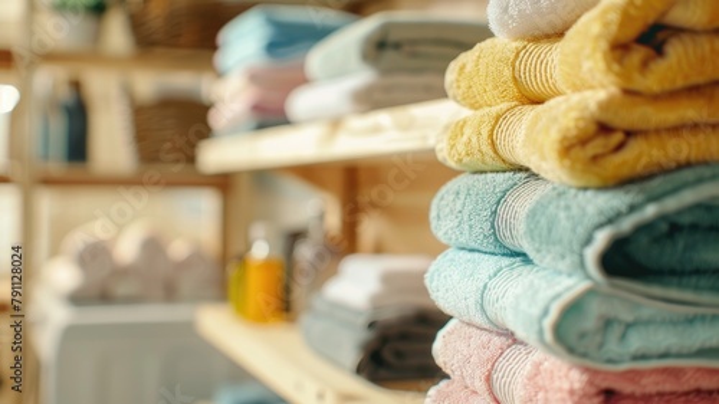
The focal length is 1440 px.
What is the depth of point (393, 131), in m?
2.341
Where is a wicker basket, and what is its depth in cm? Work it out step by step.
Position in the image: (168, 130)
Endpoints: (135, 141), (206, 117)
Size in pixels = √((206 − 135)² + (141 − 117)²) = 75 px
Physical size ≈ 20.3 cm
Distance = focal length × physical size ÷ size in pixels = 1440 × 20.3 ÷ 75 = 389.8 cm
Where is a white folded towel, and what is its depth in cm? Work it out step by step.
Position in the image: (361, 94)
Endpoints: (285, 105), (443, 82)
Size in pixels = √((443 − 285)² + (105 − 82)²) = 160 px
Physical size ≈ 28.3 cm
Distance = focal length × physical size ÷ size in pixels = 1440 × 28.3 ÷ 160 = 254.7 cm
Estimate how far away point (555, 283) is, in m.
1.719
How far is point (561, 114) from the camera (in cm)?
169.5
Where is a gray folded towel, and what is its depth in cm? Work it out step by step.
Position in the image: (374, 340)
Endpoints: (301, 327), (430, 348)
Size in pixels = √((430 − 301)² + (348 − 327)²) = 131 px
Physical size ≈ 23.5 cm
Distance = focal length × physical size ÷ size in pixels = 1440 × 23.5 ÷ 131 = 258.3 cm
